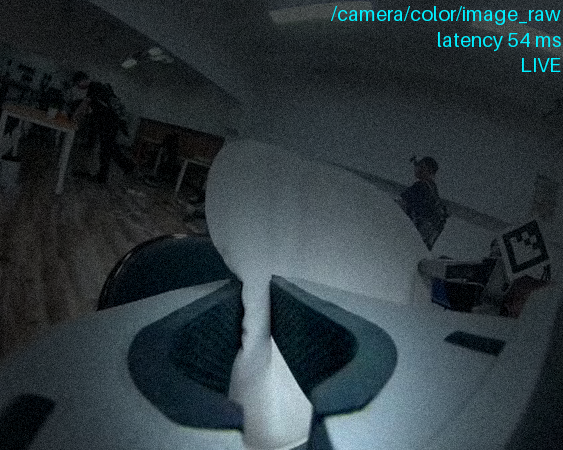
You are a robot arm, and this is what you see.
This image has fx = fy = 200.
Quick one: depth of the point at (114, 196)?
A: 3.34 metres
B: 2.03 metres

B

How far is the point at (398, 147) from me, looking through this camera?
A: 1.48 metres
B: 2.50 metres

B

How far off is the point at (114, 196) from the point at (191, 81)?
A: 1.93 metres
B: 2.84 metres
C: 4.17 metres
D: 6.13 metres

C

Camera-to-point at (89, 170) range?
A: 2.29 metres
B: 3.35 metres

A

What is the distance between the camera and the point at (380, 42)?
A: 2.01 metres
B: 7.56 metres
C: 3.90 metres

A

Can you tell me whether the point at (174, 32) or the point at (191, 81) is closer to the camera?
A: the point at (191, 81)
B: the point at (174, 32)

B

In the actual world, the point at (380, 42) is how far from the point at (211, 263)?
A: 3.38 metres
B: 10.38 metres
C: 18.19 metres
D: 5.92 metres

A

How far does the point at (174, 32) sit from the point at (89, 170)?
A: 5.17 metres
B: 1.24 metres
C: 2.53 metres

C

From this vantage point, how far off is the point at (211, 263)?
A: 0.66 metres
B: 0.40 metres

B

